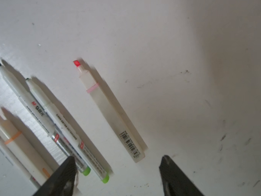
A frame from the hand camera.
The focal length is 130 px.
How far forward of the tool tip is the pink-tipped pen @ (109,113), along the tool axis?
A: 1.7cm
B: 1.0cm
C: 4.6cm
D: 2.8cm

C

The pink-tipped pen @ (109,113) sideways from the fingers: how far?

0.8cm left.

